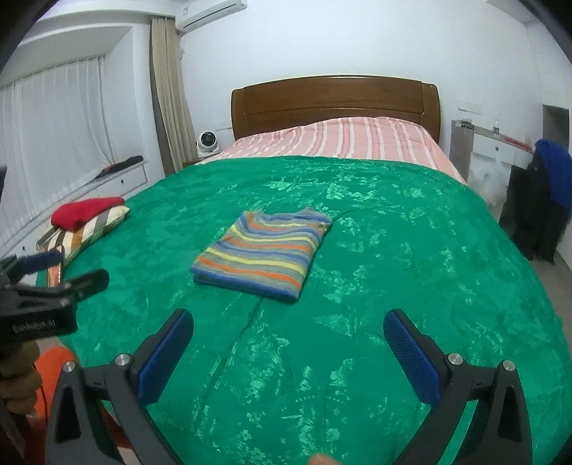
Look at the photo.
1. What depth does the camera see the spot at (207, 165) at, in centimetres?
Estimated at 121.7 centimetres.
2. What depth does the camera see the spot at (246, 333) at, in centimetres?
Estimated at 26.6 centimetres.
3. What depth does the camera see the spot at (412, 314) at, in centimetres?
Estimated at 25.8 centimetres.
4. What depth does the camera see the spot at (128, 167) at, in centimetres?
Estimated at 171.2 centimetres.
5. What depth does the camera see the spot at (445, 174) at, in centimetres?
Estimated at 81.6 centimetres.
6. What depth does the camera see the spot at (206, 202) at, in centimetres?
Estimated at 67.2 centimetres.
